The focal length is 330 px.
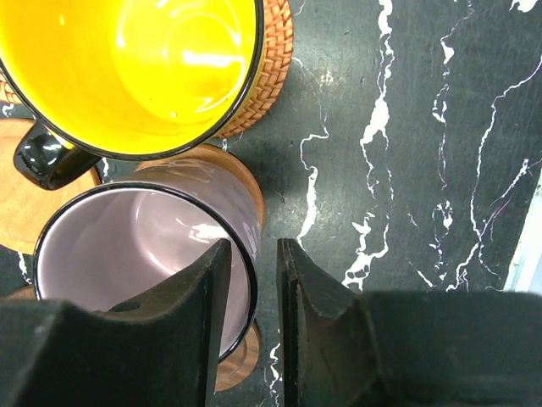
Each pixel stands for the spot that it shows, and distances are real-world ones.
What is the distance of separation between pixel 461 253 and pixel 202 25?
0.218 m

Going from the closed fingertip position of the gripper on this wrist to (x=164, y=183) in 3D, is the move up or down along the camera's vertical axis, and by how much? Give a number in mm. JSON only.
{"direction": "up", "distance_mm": 26}

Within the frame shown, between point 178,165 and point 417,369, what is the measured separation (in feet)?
0.511

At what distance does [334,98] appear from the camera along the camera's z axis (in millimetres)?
197

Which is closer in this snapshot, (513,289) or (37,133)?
(37,133)

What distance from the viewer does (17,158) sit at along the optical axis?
124 mm

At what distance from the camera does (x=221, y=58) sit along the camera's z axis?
180mm

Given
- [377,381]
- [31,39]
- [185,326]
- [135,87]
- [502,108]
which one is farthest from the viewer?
[502,108]

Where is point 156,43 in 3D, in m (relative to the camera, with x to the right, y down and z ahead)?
(-0.061, -0.086, 0.175)

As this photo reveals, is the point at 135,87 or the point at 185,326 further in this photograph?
the point at 135,87

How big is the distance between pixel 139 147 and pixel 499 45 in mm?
202

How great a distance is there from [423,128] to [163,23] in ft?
0.524

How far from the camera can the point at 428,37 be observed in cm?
18.6

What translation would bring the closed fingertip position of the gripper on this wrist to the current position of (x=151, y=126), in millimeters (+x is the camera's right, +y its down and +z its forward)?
(-47, -53, 1)

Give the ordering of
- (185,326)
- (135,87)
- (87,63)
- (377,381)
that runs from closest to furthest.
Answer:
(377,381), (185,326), (87,63), (135,87)

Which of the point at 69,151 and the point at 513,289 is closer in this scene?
the point at 69,151

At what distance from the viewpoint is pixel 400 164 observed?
8.25 inches

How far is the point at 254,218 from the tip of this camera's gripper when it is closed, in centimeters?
2.8

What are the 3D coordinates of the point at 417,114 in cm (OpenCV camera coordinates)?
(8.8, -5.6, 20.0)

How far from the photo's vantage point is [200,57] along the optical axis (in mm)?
180

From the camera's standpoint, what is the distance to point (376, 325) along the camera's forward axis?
0.033m

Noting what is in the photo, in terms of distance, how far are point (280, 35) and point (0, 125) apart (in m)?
0.173

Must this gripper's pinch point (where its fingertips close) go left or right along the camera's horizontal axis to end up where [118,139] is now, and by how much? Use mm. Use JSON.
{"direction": "left", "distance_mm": 48}

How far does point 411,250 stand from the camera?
0.751 ft

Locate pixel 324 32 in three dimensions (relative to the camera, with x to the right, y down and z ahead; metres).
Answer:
(0.030, -0.097, 0.185)

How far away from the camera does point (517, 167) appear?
0.688 feet

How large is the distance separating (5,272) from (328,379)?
0.269 metres
